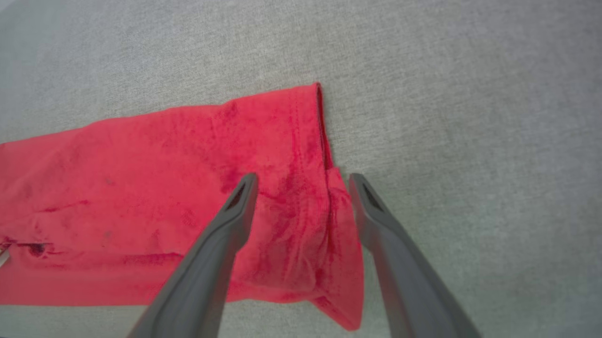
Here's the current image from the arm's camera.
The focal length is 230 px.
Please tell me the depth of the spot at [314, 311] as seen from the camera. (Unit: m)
0.137 metres
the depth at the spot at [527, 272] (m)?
0.110 metres
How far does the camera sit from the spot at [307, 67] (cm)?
14.7 centimetres
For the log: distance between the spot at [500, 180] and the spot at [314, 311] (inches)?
5.0 inches
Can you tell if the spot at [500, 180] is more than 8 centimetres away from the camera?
yes
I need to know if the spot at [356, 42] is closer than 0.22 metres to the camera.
yes
